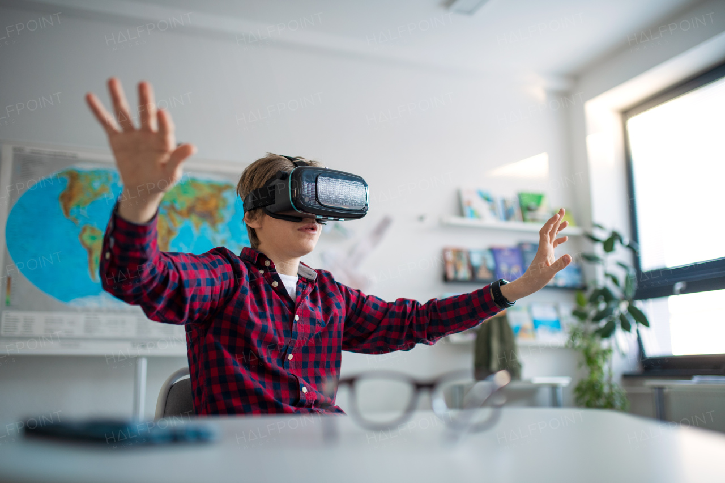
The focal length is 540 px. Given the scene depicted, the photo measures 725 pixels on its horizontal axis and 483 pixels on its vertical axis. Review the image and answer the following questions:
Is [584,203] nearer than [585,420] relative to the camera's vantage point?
No

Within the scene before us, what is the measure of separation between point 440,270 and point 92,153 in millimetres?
2465

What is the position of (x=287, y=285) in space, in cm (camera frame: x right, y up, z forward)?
(-21, -12, 149)

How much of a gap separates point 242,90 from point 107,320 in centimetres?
177

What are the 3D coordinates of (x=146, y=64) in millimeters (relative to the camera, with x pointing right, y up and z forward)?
(-1437, 1173, 3586)

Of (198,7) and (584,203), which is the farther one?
(584,203)

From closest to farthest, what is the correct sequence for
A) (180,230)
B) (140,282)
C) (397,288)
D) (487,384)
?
(487,384)
(140,282)
(180,230)
(397,288)

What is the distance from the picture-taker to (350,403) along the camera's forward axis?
0.76 m

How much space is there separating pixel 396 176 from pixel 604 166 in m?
1.89

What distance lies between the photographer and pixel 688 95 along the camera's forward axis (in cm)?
412

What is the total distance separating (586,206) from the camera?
4535 millimetres

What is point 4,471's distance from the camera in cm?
43

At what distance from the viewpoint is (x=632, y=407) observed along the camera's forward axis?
415 cm

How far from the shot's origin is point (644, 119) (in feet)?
14.9

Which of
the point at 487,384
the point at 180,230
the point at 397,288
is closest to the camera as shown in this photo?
the point at 487,384

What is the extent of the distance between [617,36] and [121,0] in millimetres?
3560

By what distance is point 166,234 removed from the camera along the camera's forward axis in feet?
10.6

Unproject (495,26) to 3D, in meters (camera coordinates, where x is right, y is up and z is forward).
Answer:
(0.96, 1.54, 3.88)

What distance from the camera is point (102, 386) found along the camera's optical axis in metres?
3.14

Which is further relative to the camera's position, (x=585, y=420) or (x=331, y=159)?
(x=331, y=159)

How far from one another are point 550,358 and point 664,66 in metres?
2.35

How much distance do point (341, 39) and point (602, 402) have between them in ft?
10.5

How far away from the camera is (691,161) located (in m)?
4.01
